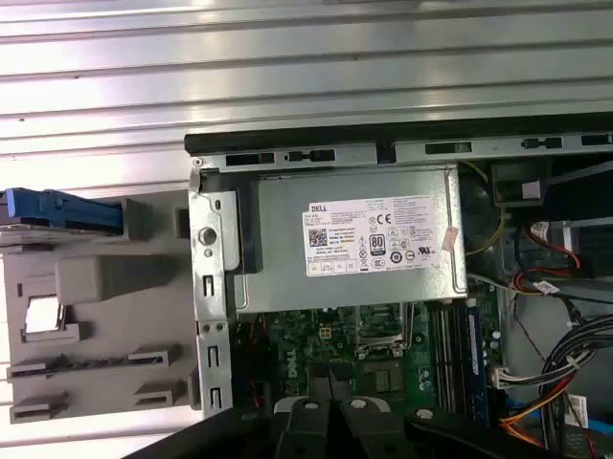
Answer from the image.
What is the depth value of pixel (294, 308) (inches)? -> The camera is 8.6 in from pixel (294, 308).
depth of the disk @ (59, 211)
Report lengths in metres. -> 0.245 m or so.
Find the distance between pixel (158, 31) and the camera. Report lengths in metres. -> Roughly 0.384 m.
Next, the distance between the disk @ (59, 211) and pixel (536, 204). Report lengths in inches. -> Best guess: 14.1 in.
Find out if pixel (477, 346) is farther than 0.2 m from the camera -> Yes
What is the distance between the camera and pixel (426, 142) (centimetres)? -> About 21.3 cm.
